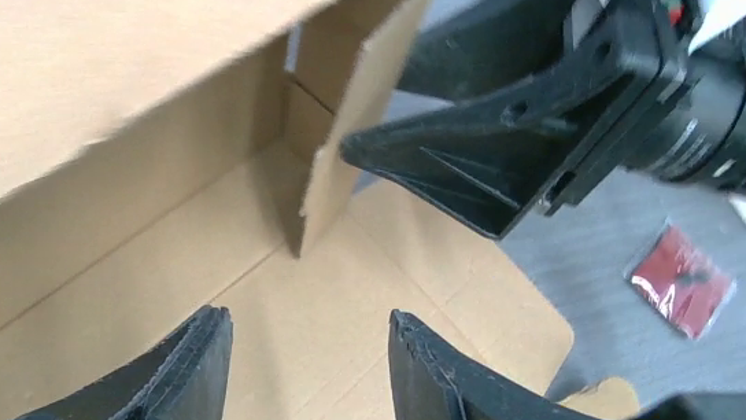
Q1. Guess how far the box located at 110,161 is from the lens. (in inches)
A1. Approximately 9.9 in

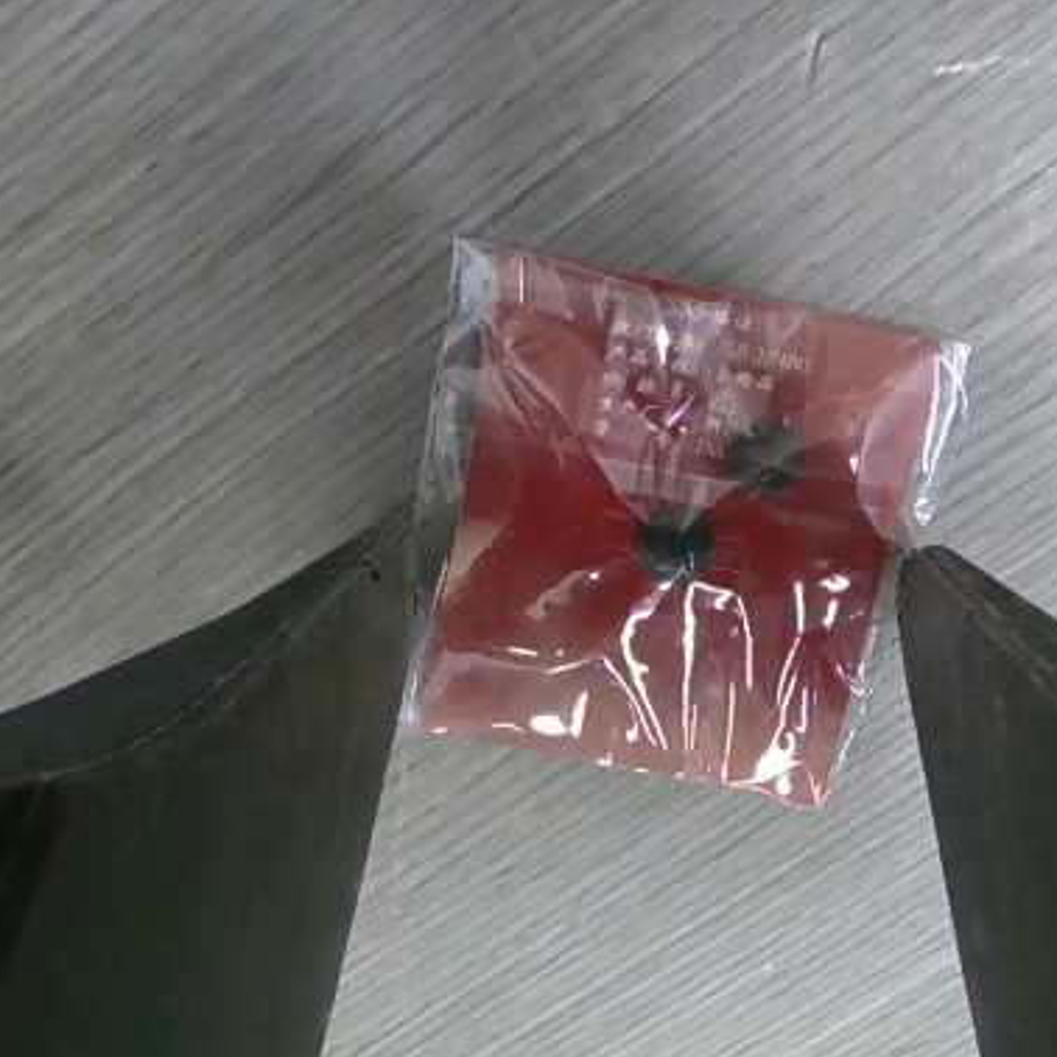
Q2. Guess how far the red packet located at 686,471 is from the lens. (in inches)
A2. Approximately 5.6 in

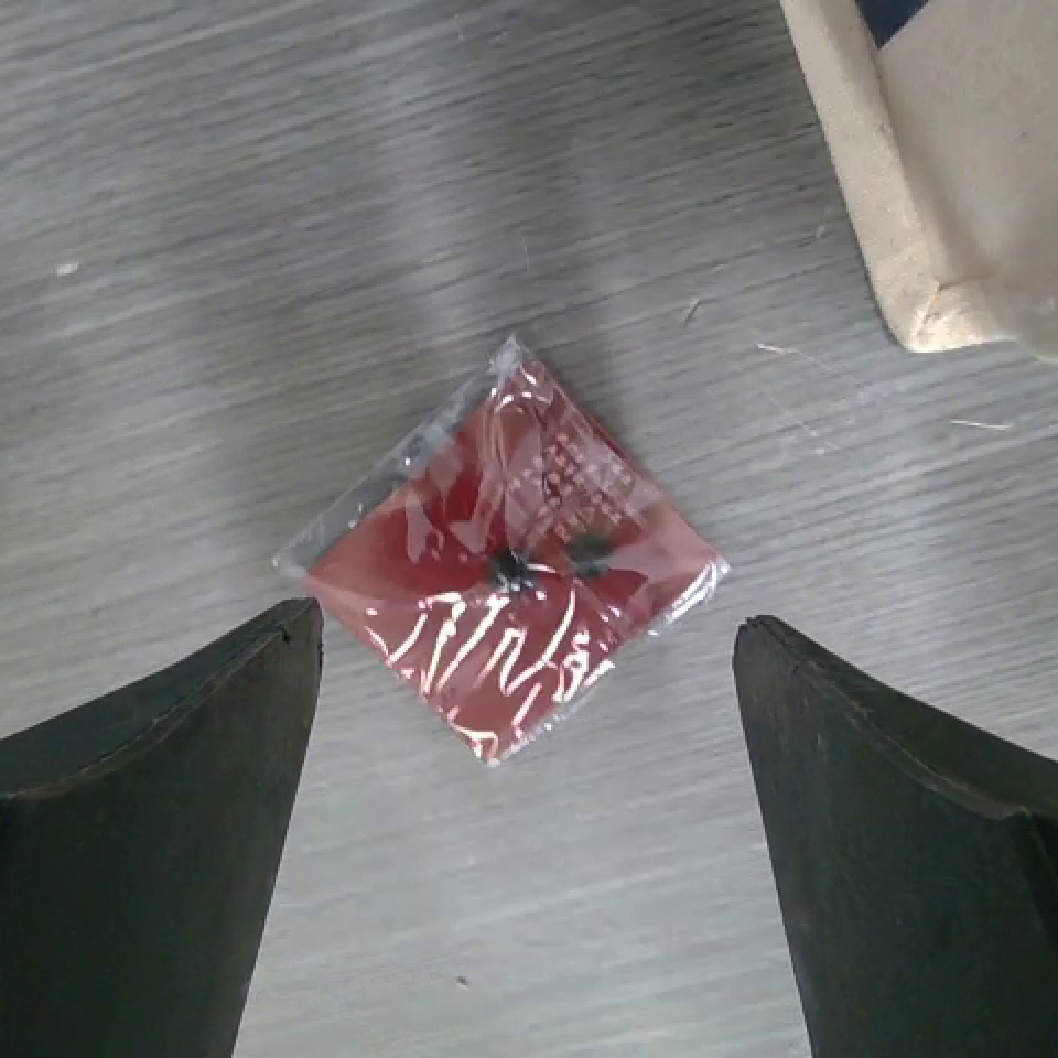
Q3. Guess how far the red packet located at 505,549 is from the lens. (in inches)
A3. Approximately 7.3 in

